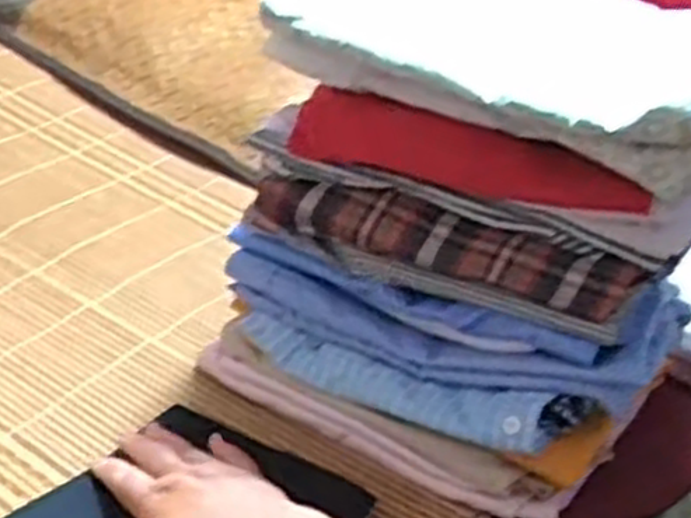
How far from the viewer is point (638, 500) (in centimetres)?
66.0

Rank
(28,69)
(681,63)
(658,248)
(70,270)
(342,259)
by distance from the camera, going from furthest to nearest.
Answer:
(28,69) → (70,270) → (342,259) → (658,248) → (681,63)

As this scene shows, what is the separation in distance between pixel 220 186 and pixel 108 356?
27.7 cm

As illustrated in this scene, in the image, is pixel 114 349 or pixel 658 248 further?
pixel 114 349

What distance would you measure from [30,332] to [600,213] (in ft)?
1.430

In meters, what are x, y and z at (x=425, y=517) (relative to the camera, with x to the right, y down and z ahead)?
(0.050, 0.164, 0.648)

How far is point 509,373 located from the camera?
25.71 inches

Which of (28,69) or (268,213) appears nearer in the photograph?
(268,213)

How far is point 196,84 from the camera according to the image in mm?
1077

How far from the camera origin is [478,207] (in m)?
0.641

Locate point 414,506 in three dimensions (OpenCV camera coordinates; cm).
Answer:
(4.4, 15.8, 65.6)

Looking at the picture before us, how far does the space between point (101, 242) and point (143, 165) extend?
152mm

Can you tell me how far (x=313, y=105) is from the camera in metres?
0.641

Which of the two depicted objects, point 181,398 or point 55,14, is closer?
point 181,398

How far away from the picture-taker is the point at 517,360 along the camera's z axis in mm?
648

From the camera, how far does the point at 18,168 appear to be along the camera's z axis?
995 millimetres

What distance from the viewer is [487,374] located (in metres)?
0.660

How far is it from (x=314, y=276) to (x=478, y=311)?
0.387ft

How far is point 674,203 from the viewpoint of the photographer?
0.598 meters

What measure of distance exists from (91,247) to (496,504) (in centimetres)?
42.7

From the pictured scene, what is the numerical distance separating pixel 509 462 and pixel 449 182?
0.590 feet

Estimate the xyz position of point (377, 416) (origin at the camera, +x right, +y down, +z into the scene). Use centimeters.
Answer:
(2.1, 10.4, 67.5)

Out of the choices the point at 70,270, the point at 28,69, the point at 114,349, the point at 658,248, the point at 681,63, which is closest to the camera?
the point at 681,63
